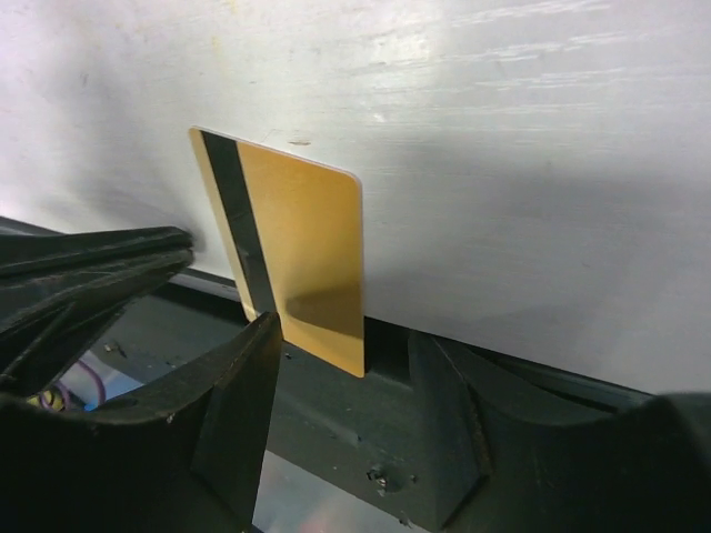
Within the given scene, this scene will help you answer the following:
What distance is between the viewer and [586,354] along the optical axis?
0.308 ft

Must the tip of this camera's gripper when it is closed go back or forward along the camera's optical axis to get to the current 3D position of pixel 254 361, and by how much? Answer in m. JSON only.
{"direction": "back", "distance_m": 0.045}

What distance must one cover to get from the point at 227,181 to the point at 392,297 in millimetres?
56

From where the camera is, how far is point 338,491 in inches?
10.68

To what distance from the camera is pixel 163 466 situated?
5.5 cm

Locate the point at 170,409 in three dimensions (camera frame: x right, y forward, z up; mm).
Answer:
(-27, 65, -22)

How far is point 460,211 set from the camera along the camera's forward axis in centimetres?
8.6

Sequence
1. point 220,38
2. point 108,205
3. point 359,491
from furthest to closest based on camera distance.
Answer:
point 359,491 > point 108,205 > point 220,38

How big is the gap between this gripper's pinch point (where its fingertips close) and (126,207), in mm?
96

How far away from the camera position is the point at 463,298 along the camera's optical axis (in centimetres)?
10.2

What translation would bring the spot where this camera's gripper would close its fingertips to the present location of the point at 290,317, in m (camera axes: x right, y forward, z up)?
(-0.019, 0.006, 0.000)

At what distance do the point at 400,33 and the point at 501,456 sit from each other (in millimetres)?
65

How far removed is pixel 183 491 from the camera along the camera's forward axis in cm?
6.3

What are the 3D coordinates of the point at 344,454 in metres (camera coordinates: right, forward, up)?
(-0.004, 0.217, -0.095)

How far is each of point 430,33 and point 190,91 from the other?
0.064 m

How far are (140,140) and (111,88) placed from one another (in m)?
0.016

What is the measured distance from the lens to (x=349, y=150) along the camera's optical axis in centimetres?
9.1

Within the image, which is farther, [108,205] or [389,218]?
[108,205]

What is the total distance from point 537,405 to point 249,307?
12.0 centimetres

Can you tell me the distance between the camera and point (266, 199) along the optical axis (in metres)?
0.118

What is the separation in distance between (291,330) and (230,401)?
0.078m

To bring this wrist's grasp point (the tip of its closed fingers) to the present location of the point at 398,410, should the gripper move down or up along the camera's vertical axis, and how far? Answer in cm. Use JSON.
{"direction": "down", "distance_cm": 3.4}

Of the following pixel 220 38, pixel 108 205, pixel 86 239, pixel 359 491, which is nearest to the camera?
pixel 220 38

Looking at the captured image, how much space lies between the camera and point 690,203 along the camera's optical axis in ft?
0.209

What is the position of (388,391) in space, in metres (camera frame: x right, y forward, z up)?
(0.012, 0.155, -0.045)

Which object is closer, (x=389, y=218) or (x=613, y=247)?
(x=613, y=247)
